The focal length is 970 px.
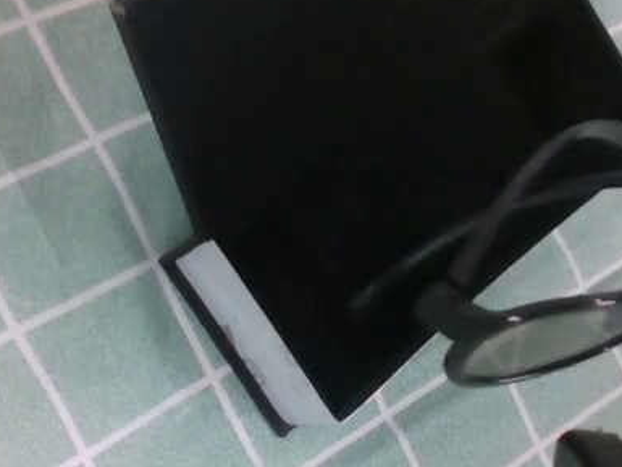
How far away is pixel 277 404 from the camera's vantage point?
0.28m

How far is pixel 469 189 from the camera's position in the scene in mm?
299

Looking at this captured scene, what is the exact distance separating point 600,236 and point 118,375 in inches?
7.40

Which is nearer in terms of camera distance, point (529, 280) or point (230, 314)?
point (230, 314)

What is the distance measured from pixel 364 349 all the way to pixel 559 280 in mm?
110

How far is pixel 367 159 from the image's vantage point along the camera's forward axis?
0.931 ft

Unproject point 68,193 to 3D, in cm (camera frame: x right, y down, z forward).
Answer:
(-6.9, -1.2, 27.7)

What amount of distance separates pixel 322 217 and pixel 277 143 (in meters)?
0.03

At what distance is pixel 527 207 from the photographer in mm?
305

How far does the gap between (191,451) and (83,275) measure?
0.06 metres

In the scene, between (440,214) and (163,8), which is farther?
(440,214)

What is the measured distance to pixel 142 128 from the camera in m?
0.29

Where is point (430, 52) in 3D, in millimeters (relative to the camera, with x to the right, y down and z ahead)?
(35, -53, 293)

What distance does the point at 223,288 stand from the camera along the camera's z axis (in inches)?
10.53

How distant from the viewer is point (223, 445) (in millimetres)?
282

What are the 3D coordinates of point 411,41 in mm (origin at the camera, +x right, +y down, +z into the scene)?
(28, -55, 287)

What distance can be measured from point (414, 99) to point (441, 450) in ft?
0.37

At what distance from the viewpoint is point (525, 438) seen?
332 mm

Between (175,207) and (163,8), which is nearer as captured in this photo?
(163,8)

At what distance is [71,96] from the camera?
0.929 feet
